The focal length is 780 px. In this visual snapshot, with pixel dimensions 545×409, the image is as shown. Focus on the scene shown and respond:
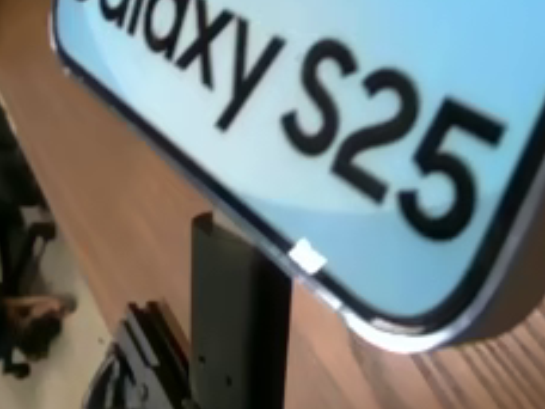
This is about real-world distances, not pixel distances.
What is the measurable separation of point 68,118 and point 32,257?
2.188 meters

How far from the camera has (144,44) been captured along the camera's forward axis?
0.252 ft

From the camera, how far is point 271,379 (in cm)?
9.0

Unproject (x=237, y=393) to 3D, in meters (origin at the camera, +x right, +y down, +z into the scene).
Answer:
(-0.004, 0.021, 0.089)

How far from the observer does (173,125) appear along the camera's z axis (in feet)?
0.238

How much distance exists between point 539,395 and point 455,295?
244 millimetres

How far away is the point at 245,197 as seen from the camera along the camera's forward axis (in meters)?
0.065

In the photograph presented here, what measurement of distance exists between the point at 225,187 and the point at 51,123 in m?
0.579

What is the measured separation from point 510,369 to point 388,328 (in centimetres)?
24.6

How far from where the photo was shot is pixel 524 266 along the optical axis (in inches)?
1.98

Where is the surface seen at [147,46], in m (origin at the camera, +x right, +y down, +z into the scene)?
(-0.013, -0.016, 0.076)

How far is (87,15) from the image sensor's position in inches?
3.36

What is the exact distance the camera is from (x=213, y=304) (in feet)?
0.293

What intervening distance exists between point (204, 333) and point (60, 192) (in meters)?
0.533

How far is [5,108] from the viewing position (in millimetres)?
705

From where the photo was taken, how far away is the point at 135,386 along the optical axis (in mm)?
443

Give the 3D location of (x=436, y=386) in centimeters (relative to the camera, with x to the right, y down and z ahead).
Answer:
(6.3, 7.0, 30.9)

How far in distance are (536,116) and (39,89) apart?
2.088 ft
